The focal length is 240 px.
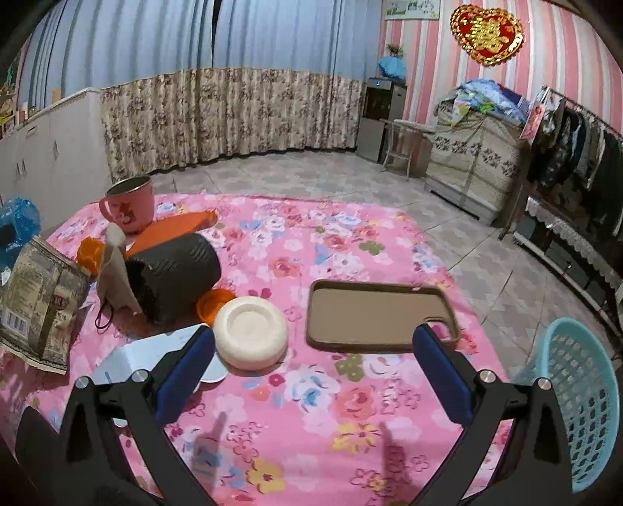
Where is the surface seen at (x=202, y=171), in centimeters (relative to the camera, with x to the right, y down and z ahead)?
(-98.4, -75.7, 189.9)

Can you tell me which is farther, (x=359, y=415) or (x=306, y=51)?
(x=306, y=51)

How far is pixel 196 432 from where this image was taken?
111 millimetres

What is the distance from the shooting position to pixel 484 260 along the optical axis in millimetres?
1184

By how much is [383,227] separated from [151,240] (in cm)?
30.7

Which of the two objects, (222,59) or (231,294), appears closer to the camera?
(231,294)

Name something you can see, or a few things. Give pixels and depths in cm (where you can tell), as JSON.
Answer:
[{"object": "white round dish", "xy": [251, 337], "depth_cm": 16.6}, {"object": "dark ribbed cylinder", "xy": [175, 273], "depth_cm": 16.0}, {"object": "brown phone case", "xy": [380, 313], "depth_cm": 21.6}, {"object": "crumpled printed wrapper", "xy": [43, 304]}, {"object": "teal basket", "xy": [576, 397]}]

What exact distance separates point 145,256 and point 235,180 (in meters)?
1.768

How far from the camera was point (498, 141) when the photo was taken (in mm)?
1246

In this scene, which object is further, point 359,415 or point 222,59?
point 222,59

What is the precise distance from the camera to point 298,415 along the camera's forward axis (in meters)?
0.137

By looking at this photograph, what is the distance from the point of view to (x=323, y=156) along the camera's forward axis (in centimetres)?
249.8

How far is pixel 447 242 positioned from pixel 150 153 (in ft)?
8.079

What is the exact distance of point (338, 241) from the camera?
30.8cm

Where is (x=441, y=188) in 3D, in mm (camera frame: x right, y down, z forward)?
(1147, -591, 1853)

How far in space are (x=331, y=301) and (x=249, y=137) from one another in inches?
94.41

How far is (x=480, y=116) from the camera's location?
1277 mm

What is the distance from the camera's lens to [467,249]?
1.260 m
